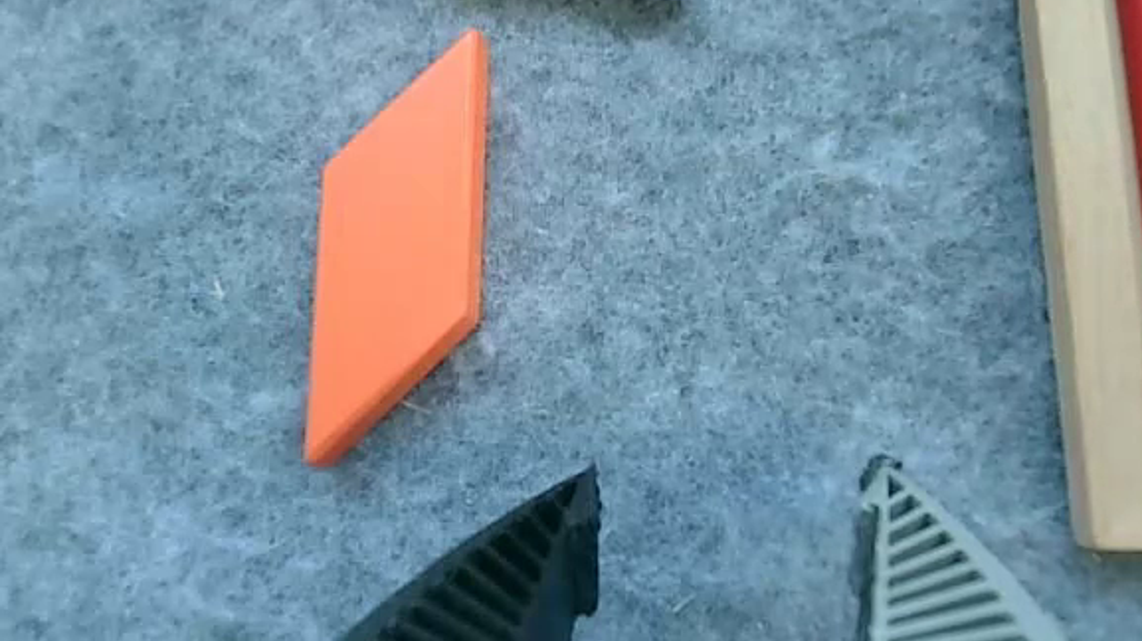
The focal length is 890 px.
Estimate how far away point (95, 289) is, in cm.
15.5
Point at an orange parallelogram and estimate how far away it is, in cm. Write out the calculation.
Location: (402, 190)
Edge pixels: (319, 243), (479, 253)
Size in the image = √((479 - 319)² + (253 - 243)²) = 160 px
Real size ≈ 2.6 cm
Distance = focal length · real size / size in the image = 890 · 2.6 / 160 = 14.5 cm
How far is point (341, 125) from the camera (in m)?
0.154
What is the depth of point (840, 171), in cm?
14.2
